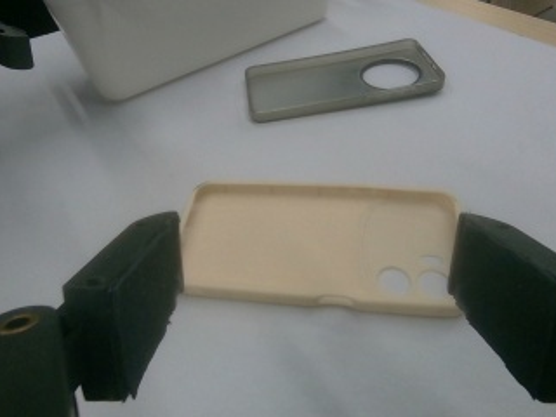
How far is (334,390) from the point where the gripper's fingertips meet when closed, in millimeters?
98

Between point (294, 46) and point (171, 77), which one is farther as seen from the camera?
point (294, 46)

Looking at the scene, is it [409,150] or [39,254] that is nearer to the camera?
[39,254]

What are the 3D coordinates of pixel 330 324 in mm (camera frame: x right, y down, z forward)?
(27, 59, 193)

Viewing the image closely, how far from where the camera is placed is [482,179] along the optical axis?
248 millimetres

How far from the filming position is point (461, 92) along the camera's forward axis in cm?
31.3

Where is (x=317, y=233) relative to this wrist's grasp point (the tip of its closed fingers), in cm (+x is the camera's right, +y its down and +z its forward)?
(1.4, 0.9, 11.8)

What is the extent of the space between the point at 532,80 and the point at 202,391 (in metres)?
0.347

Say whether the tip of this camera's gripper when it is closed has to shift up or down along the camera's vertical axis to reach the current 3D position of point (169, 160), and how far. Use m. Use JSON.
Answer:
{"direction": "up", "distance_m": 0.043}

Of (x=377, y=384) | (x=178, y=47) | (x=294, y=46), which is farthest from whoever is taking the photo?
(x=294, y=46)

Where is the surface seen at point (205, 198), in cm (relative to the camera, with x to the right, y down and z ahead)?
(-4.9, -0.6, 25.7)

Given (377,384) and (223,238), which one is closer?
(377,384)

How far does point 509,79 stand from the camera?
32.0 centimetres

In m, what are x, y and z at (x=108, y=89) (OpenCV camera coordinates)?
(-0.152, -0.107, 0.340)

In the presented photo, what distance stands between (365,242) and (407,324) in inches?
2.08

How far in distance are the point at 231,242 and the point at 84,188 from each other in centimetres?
12.9

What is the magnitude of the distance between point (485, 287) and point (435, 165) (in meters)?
0.191

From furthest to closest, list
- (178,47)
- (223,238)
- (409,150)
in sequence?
(178,47) → (409,150) → (223,238)

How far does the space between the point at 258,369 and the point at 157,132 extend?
8.47 inches

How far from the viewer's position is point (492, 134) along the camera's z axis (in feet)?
0.904

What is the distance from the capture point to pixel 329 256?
218 mm

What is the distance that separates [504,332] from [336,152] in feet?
0.694

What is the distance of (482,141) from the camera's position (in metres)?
0.272

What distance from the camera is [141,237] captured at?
3.30 inches

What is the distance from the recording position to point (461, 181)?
24.9cm

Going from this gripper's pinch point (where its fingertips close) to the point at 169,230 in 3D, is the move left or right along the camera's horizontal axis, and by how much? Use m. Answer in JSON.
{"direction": "left", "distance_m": 0.036}

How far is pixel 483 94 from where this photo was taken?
30.9 cm
